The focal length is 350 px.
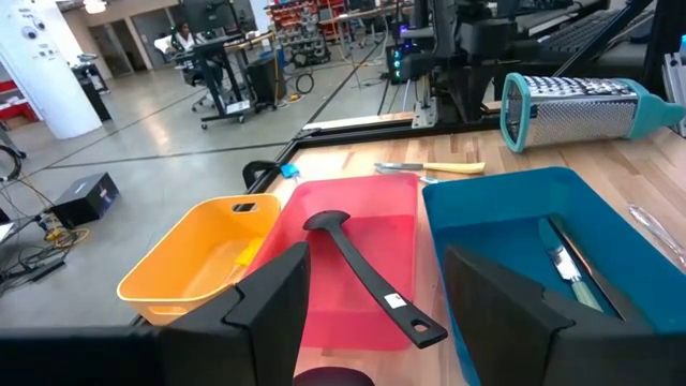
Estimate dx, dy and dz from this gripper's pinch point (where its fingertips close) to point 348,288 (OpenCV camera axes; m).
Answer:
(-0.007, 0.090, 0.300)

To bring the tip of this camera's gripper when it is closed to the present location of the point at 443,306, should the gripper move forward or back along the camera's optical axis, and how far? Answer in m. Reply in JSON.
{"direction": "forward", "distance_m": 0.273}

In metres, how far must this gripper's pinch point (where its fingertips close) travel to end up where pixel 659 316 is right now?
0.322

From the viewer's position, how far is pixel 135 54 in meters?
5.525

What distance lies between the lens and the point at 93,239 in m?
2.336

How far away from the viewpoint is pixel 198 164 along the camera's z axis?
3.033 m

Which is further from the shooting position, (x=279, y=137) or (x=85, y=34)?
(x=85, y=34)

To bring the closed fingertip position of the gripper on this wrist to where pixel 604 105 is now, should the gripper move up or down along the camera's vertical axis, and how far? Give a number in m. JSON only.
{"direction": "up", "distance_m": 0.167}

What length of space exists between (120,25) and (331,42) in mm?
3306

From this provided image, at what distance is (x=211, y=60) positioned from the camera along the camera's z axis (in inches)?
146.34

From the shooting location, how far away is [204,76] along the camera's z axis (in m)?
3.697

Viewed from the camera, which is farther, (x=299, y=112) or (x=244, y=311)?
(x=299, y=112)

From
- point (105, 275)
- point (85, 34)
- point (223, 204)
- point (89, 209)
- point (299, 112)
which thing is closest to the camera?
point (223, 204)

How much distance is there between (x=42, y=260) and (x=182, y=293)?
2.532 meters

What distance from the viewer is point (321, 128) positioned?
37.39 inches

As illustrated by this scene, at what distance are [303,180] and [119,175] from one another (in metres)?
3.225

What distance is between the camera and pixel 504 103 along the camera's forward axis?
681 mm

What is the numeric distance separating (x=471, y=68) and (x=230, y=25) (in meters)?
4.047

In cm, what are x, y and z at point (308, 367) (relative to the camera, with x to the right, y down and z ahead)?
(-3.9, 17.7, 35.8)

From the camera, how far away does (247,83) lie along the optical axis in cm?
406.5

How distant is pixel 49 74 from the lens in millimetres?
4070

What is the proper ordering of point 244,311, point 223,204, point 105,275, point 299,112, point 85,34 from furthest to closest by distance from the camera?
point 85,34, point 299,112, point 105,275, point 223,204, point 244,311

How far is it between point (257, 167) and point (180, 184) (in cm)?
230.3

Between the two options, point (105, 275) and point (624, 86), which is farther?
point (105, 275)

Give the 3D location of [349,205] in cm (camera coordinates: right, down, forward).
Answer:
(0.6, 1.4, 53.6)

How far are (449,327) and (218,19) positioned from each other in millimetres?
4237

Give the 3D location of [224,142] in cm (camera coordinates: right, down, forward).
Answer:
(-117.4, -52.4, 334.7)
